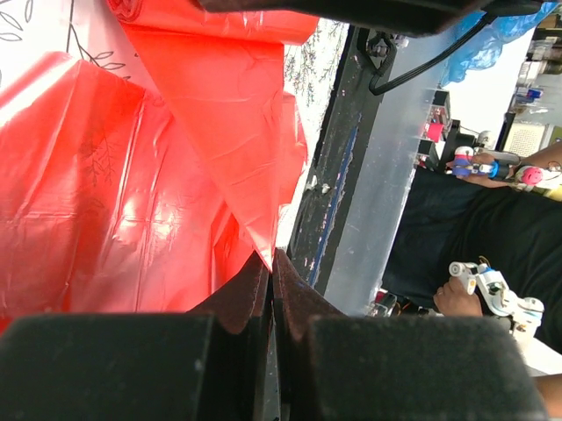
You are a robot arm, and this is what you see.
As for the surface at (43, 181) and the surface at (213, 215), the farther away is the surface at (213, 215).
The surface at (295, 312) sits 7.8 centimeters from the camera.
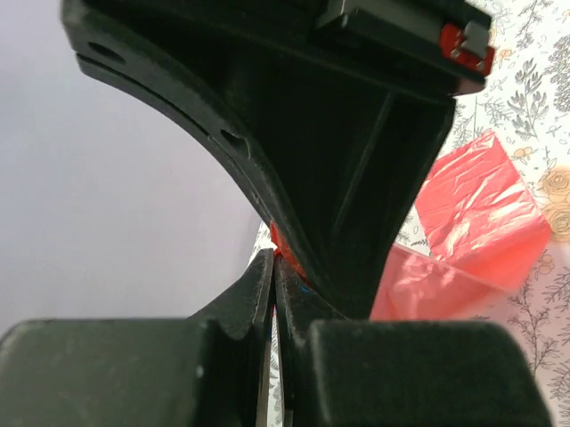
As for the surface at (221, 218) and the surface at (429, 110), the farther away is the surface at (221, 218).
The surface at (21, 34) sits 46.6 centimeters from the camera.
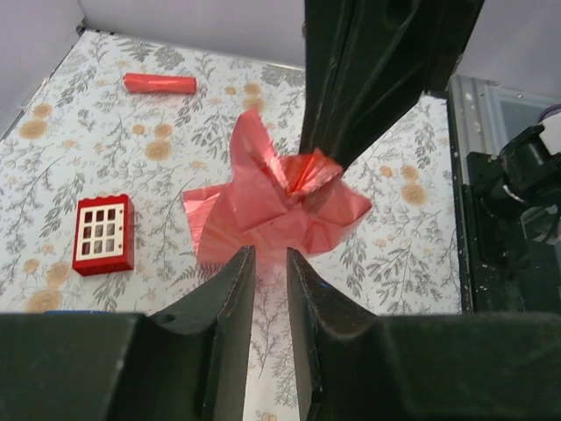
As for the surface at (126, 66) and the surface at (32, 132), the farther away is the surface at (126, 66).
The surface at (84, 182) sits 49.9 centimeters from the camera.
